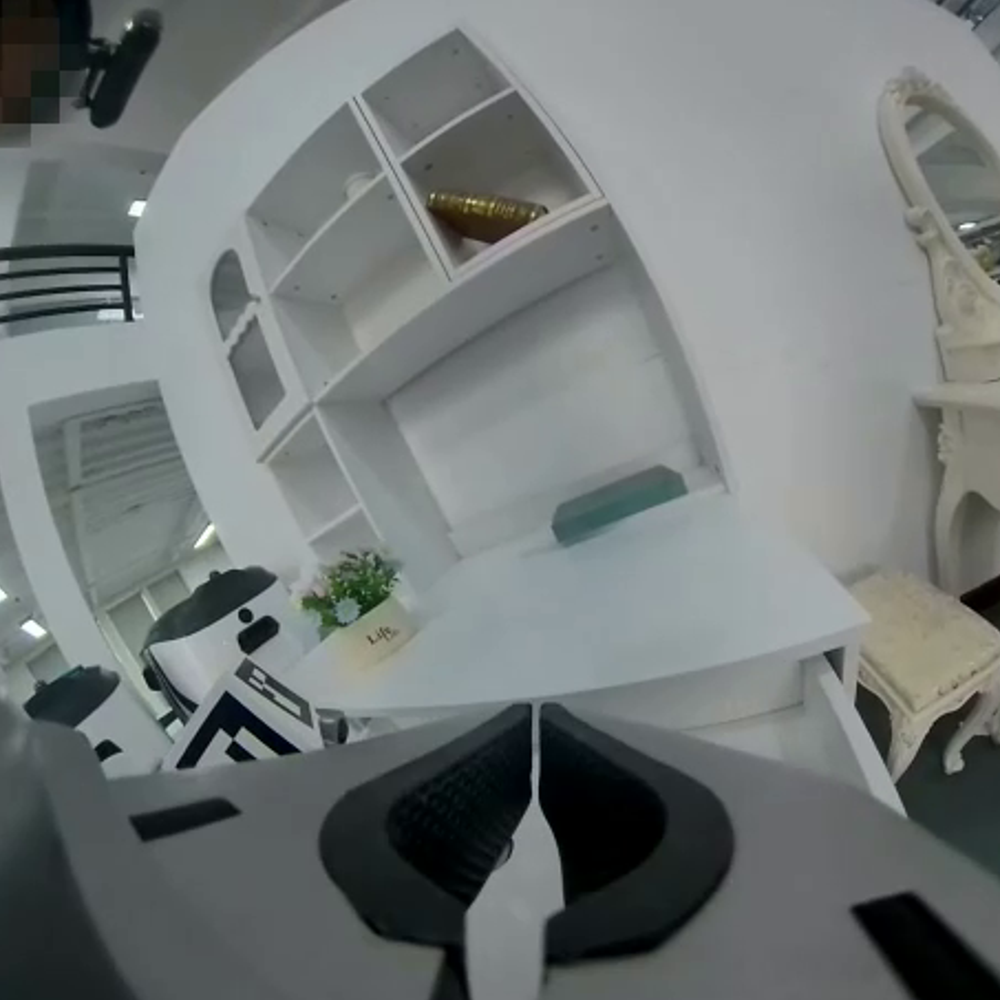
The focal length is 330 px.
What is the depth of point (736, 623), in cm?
26.2
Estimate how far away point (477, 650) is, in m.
0.417
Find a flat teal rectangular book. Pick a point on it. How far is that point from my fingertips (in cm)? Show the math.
Where the fingertips would meet: at (520, 705), depth: about 10.7 cm
Flat teal rectangular book: at (619, 506), depth: about 58.4 cm
Ahead = object depth - fingertip depth = 58.4 - 10.7 = 47.7 cm
Right of the fingertips: about 14.6 cm
Down from the fingertips: about -12.8 cm
Total distance = sqrt(ahead^2 + right^2 + down^2) = sqrt(47.7^2 + 14.6^2 + (-12.8)^2) = 51.5 cm
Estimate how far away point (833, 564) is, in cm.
70.4
